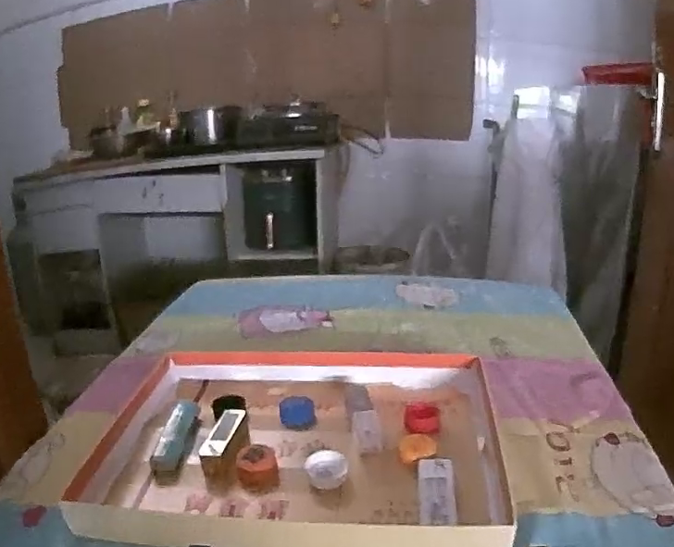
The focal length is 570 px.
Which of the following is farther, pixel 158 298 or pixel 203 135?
pixel 158 298

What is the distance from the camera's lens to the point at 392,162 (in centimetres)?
229.9

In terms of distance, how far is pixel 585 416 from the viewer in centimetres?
46.5

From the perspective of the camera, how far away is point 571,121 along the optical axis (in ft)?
6.963

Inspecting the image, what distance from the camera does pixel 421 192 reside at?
231.7 cm

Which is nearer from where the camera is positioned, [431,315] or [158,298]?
[431,315]

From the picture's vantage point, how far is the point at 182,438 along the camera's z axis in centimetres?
43.2

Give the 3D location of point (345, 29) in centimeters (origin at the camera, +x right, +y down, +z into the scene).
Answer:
(2.2, -100.4, 218.2)

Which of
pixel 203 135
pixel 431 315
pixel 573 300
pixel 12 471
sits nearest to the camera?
pixel 12 471

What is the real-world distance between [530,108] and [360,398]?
2030mm

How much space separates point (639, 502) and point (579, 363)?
0.756 ft

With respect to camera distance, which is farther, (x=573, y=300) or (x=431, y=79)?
(x=431, y=79)

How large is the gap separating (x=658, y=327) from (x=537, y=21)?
155.2 cm

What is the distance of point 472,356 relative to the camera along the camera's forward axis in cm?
50.7

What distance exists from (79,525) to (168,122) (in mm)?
2213

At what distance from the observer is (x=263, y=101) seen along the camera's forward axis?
90.49 inches

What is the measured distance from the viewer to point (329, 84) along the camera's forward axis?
7.386 feet

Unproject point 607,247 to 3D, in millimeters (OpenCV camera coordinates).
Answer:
(821, -111, 1626)

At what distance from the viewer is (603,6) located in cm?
200.5

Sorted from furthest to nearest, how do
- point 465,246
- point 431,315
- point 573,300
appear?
1. point 465,246
2. point 573,300
3. point 431,315

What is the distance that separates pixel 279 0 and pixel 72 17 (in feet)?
3.190

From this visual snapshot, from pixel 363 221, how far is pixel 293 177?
486mm

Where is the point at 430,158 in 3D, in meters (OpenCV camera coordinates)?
(0.366, -0.475, 2.280)
